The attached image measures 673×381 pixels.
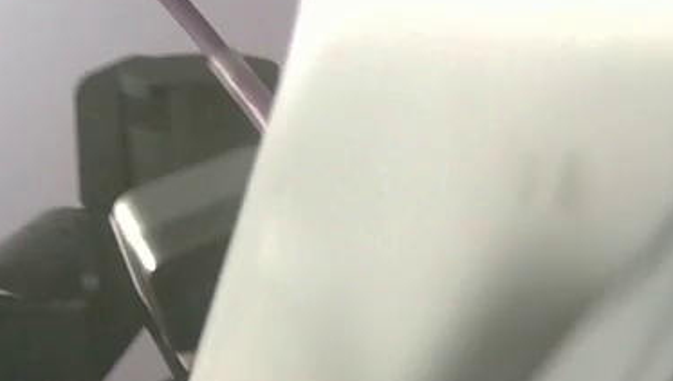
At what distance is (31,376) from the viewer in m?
0.304

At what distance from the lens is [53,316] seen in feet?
0.956

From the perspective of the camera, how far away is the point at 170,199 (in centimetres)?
19.0

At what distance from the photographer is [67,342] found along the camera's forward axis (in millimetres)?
295

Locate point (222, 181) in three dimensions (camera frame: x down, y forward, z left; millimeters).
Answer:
(-2, 195, 27)

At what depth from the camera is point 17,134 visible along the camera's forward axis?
66.1cm

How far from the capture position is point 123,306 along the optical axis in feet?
0.997

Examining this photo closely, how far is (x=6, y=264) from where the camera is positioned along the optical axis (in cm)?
29.7

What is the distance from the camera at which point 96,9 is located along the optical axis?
0.647m

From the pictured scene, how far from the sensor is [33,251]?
30.2cm
